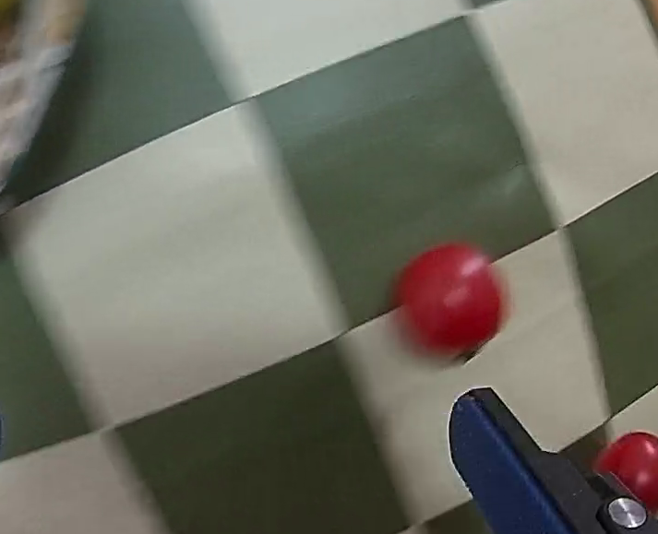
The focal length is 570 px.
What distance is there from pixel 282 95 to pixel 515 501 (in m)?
0.127

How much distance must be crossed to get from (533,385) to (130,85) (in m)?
0.165

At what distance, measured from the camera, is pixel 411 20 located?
0.549ft

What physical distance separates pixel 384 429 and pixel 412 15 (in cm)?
13.2

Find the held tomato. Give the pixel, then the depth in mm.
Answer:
(636, 466), 150 mm

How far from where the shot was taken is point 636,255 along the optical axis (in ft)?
0.611

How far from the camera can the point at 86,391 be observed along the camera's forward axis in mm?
164

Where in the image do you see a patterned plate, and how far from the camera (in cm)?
(25, 65), 13.4 cm

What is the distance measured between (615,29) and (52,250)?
211 mm

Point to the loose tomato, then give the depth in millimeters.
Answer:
(449,297), 153 millimeters

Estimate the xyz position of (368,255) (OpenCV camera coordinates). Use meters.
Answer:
(0.012, -0.003, 0.172)

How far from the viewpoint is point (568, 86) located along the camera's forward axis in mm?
177

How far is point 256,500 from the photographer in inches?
6.90

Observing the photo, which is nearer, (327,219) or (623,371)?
(327,219)

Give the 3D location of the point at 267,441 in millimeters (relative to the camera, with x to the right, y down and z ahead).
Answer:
(-18, 56, 174)

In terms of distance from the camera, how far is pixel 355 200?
0.170 meters

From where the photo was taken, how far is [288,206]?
0.168 meters

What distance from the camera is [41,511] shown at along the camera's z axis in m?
0.166

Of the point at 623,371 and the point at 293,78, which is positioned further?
the point at 623,371
